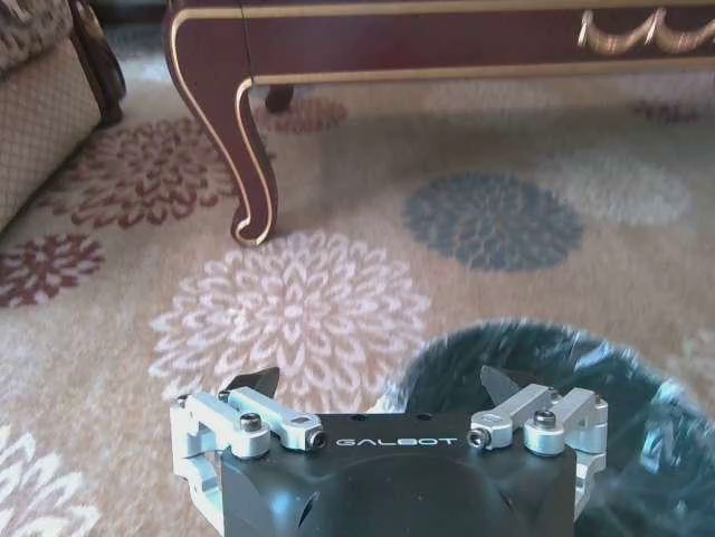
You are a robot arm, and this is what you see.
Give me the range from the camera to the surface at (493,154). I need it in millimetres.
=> Depth: 1154 millimetres.
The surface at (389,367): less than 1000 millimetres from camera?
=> Yes.
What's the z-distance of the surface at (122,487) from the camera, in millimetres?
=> Somewhere near 520 millimetres.
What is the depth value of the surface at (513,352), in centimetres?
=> That's 37.4 centimetres.
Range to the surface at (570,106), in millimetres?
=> About 1402 millimetres.
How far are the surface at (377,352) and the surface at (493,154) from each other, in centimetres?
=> ~72.5 centimetres
